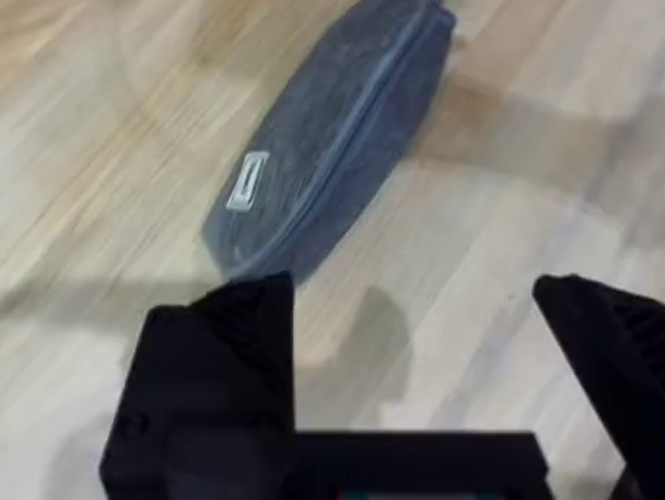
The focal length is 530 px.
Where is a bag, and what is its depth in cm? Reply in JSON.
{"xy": [328, 125], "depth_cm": 29.7}
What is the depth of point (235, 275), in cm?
30.1
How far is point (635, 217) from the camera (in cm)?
43.8
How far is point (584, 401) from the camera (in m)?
0.402
